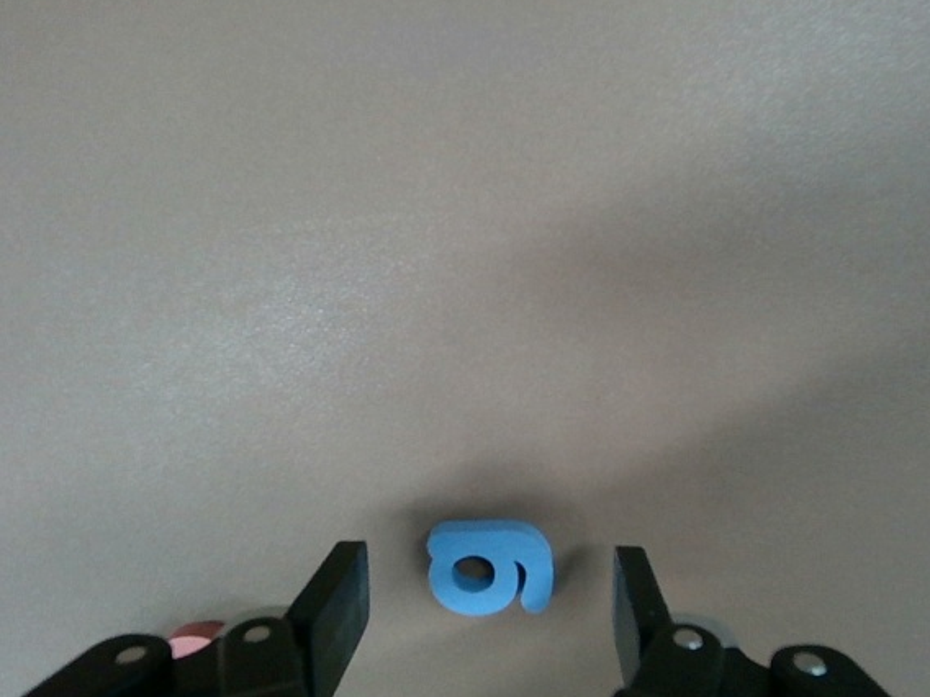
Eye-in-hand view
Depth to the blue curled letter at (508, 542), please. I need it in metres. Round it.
approx. 0.16 m
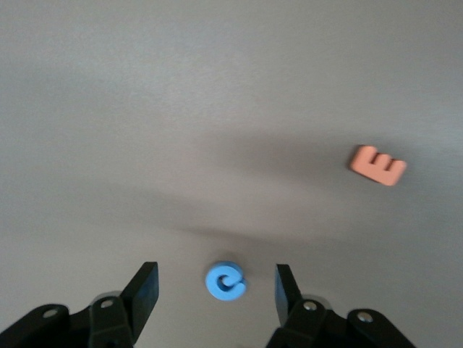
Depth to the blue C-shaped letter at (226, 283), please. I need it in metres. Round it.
approx. 0.23 m
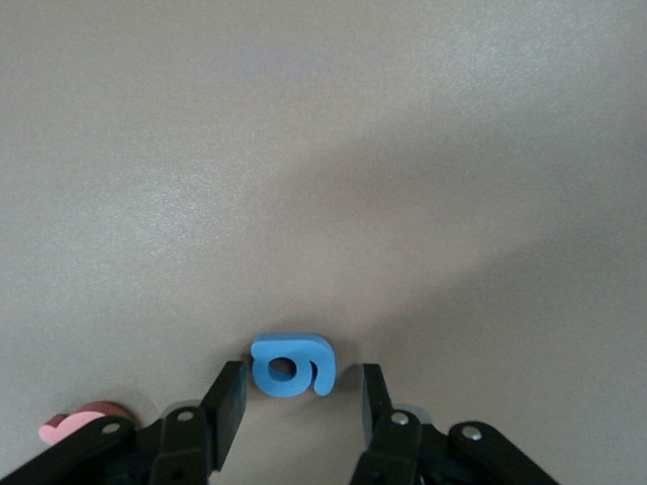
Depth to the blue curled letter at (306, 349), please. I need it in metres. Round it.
approx. 0.15 m
